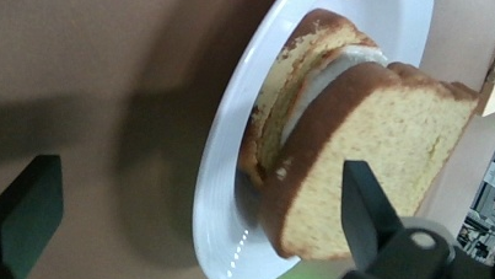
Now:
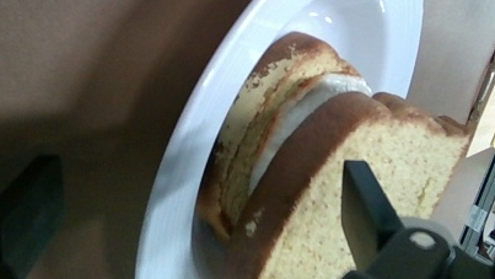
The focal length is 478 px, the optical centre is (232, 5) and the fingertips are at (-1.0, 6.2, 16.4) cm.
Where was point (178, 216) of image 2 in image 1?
[224, 170]
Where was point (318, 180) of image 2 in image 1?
[338, 135]
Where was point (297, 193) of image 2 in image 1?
[320, 146]
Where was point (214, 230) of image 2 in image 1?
[251, 178]
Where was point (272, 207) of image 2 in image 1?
[299, 156]
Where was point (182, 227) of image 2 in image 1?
[227, 179]
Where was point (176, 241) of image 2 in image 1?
[222, 189]
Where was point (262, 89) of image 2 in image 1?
[290, 60]
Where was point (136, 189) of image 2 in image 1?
[193, 140]
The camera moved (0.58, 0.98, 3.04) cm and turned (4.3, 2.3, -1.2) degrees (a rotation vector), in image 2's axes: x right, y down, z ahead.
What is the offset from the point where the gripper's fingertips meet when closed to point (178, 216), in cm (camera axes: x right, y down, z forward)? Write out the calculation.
Match in image 1: (224, 170)
Lens distortion: small
Without the rotation = (224, 170) rotated by (-4.3, -2.3, 1.2) degrees = (200, 211)
Parallax in x = 200 − 178 = 22 px
Pixels from centre = 200 − 232 = -32 px
Depth = (focal length × move right − pixels from centre × move ahead) / parallax = (478 × 0.58 − (-32) × 3.04) / 22 = (277.24 − (-97.28)) / 22 = 374.52 / 22 = 17.0 cm
Right of the camera = (x − centre x) × depth / focal length = (178 − 232) × 17.0 / 478 = -1.9 cm
Down from the camera = (y − centre y) × depth / focal length = (216 − 5) × 17.0 / 478 = 7.5 cm
Offset = (right, down, depth) − fingertips = (-1.9, 7.5, 17.0) − (-1.0, 6.2, 16.4) = (-0.9, 1.3, 0.6) cm
If I closed now, would that point be between the fingertips? maybe
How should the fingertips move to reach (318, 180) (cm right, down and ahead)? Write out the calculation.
Match in image 1: (338, 135)
Lens distortion: small
Without the rotation = (338, 135) rotated by (-4.3, -2.3, 1.2) degrees = (317, 175)
Parallax in y = 175 − 180 = -5 px, too small to triangulate
Depth by eye ≈ 17.4 cm
Right of the camera = (x − centre x) × depth / focal length = (318 − 232) × 17.4 / 478 = 3.1 cm
Down from the camera = (y − centre y) × depth / focal length = (180 − 5) × 17.4 / 478 = 6.4 cm
Offset = (right, down, depth) − fingertips = (3.1, 6.4, 17.4) − (-1.0, 6.2, 16.4) = (4.1, 0.2, 1.0) cm
If I closed now, would that point be between the fingertips? maybe
